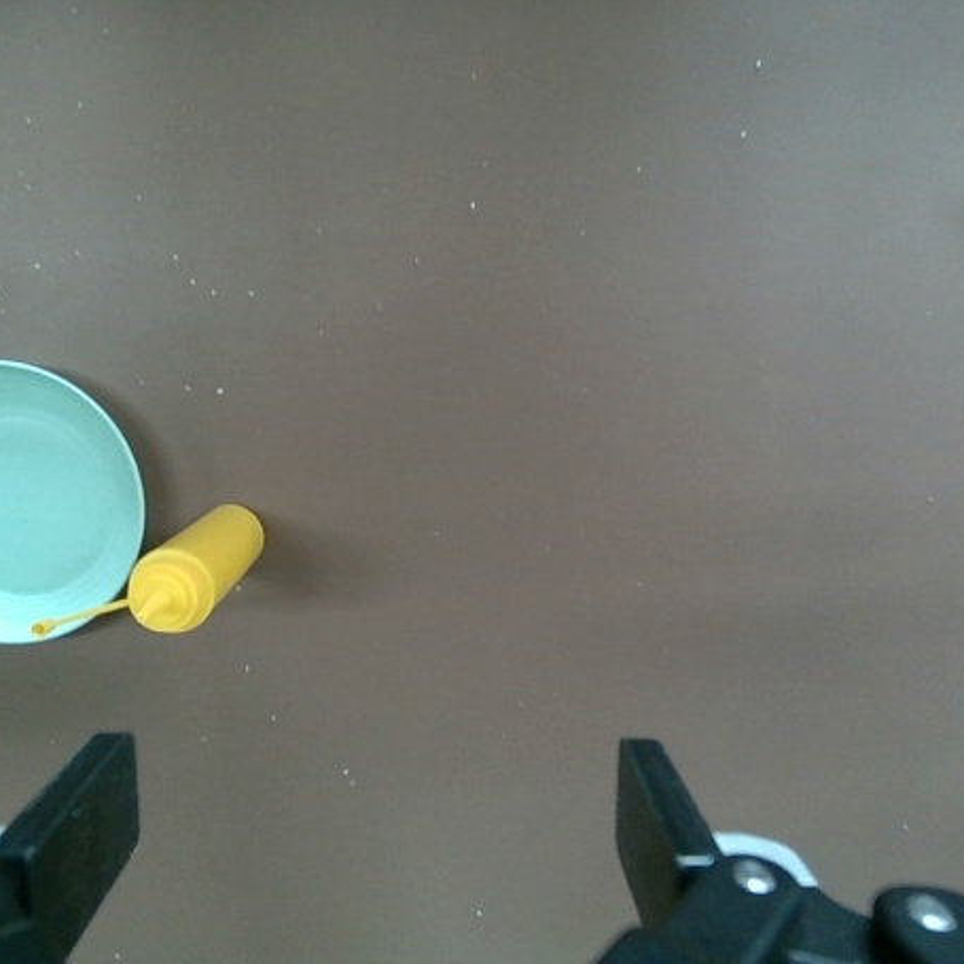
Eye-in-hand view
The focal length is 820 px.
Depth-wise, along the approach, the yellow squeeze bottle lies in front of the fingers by 0.28 metres.
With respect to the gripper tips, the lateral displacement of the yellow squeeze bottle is 0.12 metres left.
